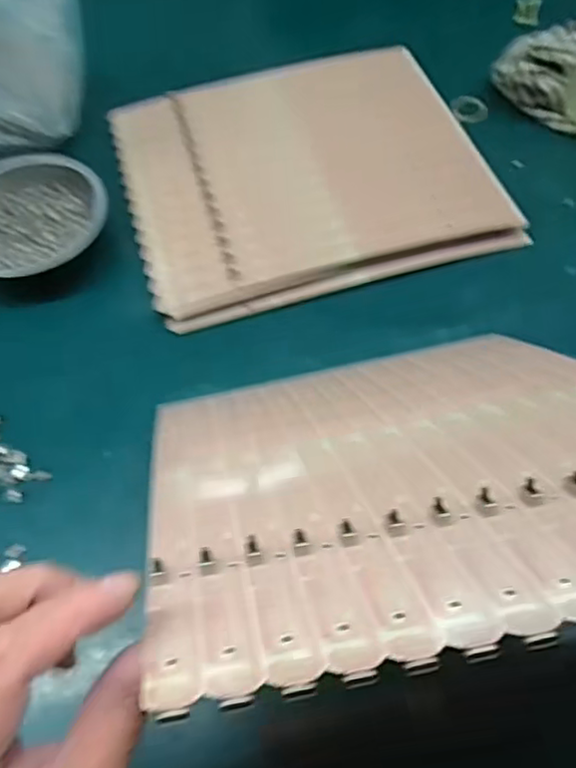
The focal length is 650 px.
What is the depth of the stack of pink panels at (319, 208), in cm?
53.7
